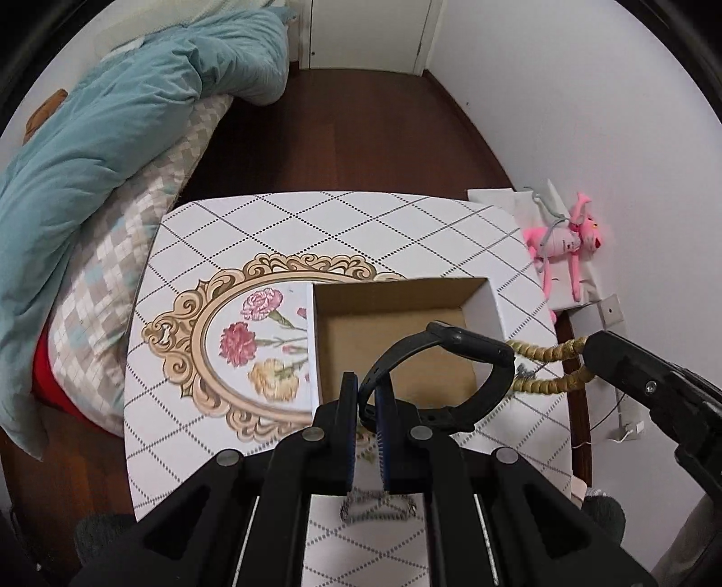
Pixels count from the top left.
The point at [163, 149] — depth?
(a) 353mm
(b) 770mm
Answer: a
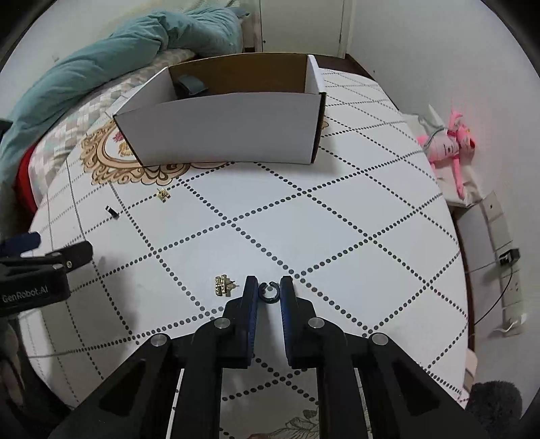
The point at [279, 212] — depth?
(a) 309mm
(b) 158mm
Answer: b
